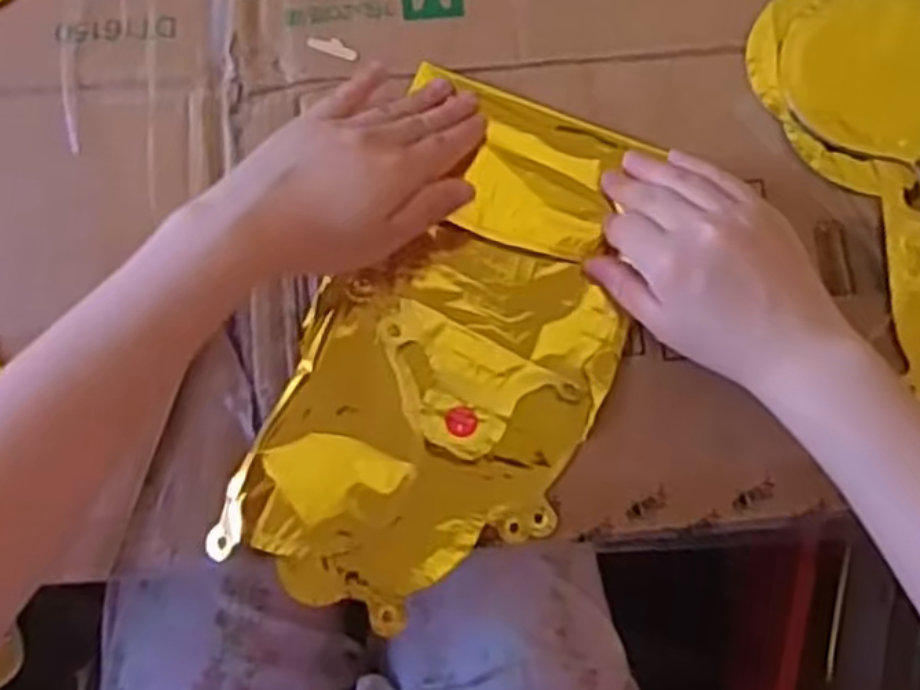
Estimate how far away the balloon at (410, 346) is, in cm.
46.8
